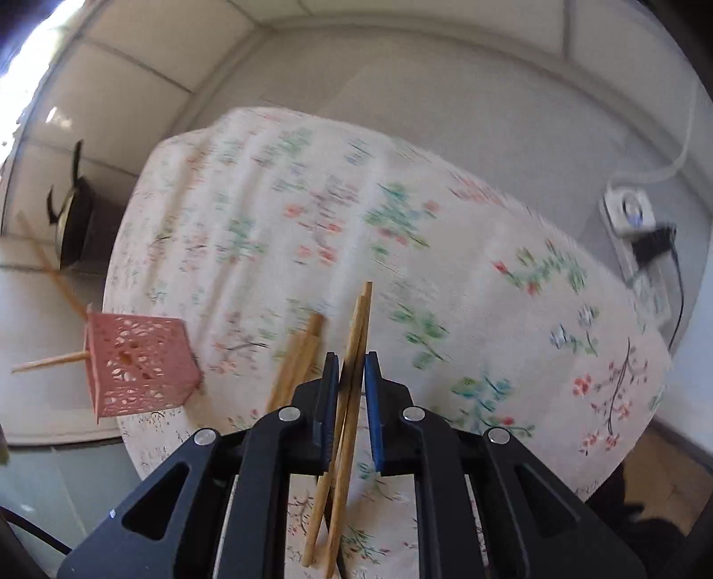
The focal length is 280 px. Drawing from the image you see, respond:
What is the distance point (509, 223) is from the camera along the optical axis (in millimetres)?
120

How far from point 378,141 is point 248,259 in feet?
0.411

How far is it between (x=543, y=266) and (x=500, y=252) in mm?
24

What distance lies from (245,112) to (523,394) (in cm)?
34.3

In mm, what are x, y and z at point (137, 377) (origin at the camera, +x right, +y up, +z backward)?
(-167, -65, -158)

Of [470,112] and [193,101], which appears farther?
[193,101]

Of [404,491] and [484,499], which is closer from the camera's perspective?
[484,499]

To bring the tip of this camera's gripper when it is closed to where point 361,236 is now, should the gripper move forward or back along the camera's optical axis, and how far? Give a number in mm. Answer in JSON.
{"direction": "forward", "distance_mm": 25}

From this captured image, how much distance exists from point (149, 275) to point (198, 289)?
0.127 m

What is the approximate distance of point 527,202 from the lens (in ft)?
1.117

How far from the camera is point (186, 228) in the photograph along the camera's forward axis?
248 mm

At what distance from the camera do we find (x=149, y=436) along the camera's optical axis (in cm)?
27.6

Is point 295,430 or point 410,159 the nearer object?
point 295,430

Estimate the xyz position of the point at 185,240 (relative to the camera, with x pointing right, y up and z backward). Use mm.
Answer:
(-175, 57, -246)

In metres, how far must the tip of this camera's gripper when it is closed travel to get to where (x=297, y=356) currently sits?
0.048

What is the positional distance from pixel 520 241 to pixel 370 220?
3.25 inches

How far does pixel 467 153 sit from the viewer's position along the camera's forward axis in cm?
38.6

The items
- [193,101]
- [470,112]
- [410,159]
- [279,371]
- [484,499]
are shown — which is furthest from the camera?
[193,101]

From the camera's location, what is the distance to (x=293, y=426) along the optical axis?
0.240 ft

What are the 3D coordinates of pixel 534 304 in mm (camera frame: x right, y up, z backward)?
(87, -5, -111)

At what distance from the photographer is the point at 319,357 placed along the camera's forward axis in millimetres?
160

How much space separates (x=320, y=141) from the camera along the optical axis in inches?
6.96

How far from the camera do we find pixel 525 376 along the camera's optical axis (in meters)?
0.109

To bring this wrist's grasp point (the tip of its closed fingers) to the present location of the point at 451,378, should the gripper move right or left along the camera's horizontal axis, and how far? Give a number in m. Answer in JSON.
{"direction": "right", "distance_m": 0.049}

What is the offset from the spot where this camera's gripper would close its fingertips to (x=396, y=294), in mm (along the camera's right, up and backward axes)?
(22, 37, -14)

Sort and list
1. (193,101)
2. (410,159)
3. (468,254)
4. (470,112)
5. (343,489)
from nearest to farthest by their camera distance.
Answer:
(343,489)
(468,254)
(410,159)
(470,112)
(193,101)

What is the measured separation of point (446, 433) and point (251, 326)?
0.156 m
